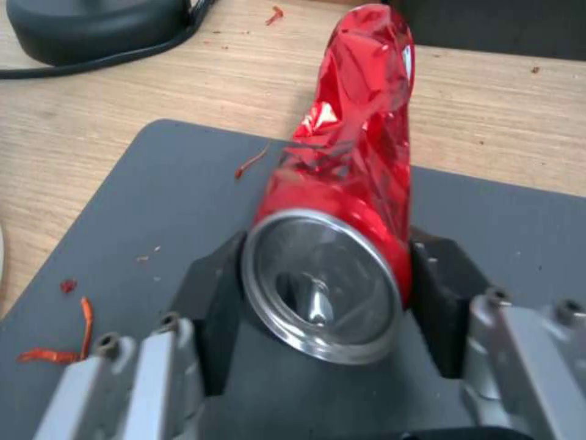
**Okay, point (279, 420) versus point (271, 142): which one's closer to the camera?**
I'd say point (279, 420).

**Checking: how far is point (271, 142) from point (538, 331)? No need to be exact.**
It's about 16 centimetres.

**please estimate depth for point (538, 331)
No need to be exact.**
Around 7 centimetres.

